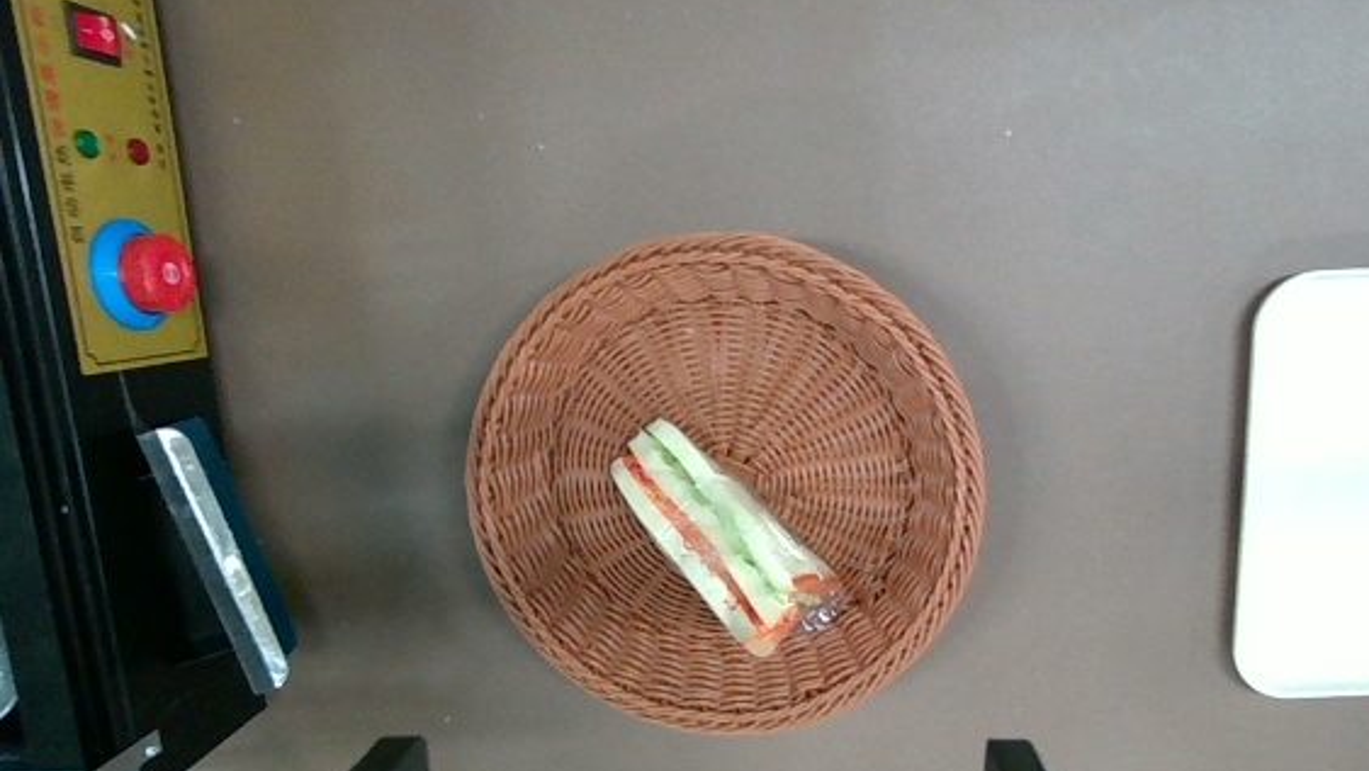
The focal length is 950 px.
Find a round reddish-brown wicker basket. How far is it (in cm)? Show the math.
Position in the image: (791, 366)
Opposite edges: (468, 482), (983, 482)
Size in the image = 983 - 468 = 515 px
Actual size: about 29.1 cm
Depth = focal length * actual size / size in the image = 950 * 29.1 / 515 = 53.7 cm
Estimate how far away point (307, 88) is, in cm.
54.3
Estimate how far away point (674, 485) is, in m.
0.523
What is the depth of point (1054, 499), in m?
0.579
